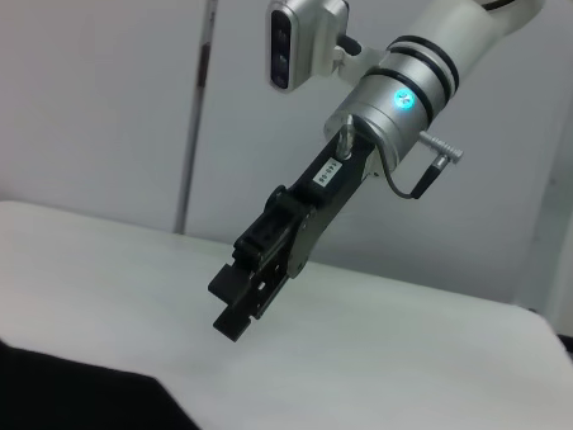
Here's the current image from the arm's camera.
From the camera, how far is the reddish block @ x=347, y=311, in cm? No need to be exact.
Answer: Reddish block not found
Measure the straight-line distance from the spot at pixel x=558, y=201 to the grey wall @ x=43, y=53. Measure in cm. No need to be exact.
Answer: Approx. 163 centimeters
